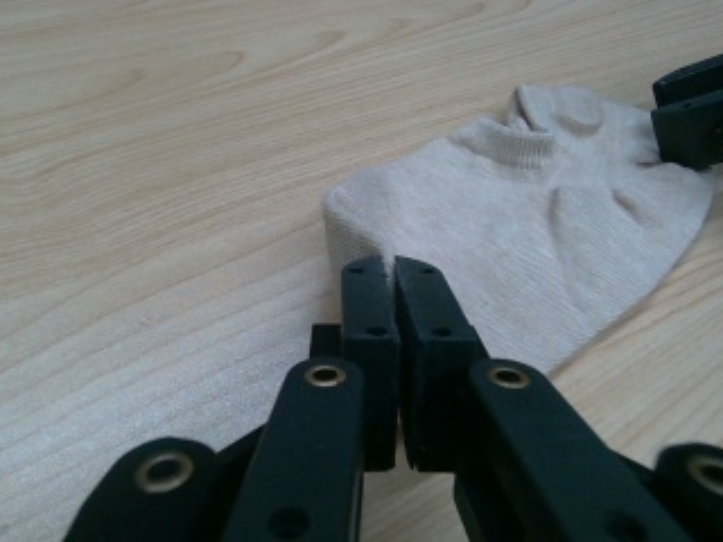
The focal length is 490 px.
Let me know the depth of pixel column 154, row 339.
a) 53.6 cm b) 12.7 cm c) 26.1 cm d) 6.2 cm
b)
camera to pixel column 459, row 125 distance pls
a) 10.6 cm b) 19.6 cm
b)
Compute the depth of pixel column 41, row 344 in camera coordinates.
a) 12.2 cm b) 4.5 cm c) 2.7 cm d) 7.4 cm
a)
